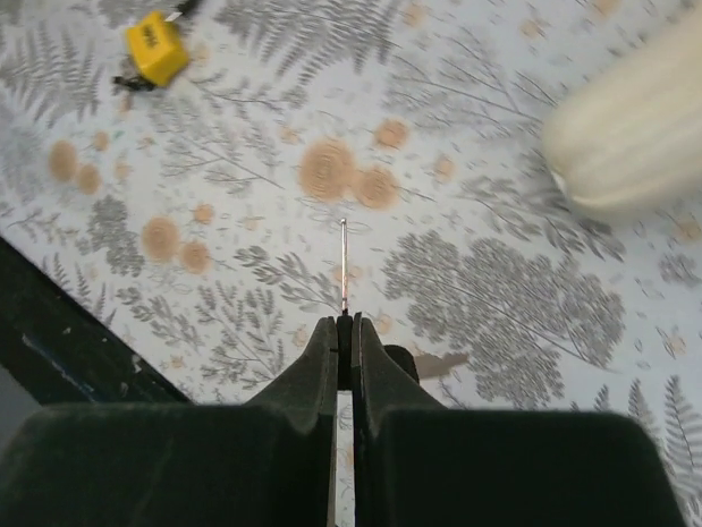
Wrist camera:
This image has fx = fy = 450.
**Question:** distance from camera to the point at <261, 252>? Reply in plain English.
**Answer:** From where the picture was taken, the point at <261, 252> is about 358 mm away.

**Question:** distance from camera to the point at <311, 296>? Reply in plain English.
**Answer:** From where the picture was taken, the point at <311, 296> is about 344 mm away.

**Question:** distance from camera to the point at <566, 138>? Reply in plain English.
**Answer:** From where the picture was taken, the point at <566, 138> is about 215 mm away.

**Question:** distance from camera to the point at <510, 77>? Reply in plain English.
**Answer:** From where the picture was taken, the point at <510, 77> is about 282 mm away.

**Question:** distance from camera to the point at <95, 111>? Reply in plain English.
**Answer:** From where the picture was taken, the point at <95, 111> is about 419 mm away.

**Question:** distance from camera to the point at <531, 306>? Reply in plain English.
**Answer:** From where the picture was taken, the point at <531, 306> is about 285 mm away.

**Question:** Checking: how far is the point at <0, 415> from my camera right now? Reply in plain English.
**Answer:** The distance from the camera to the point at <0, 415> comes out to 503 mm.

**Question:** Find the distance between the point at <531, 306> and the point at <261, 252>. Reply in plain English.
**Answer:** The distance from the point at <531, 306> to the point at <261, 252> is 205 mm.

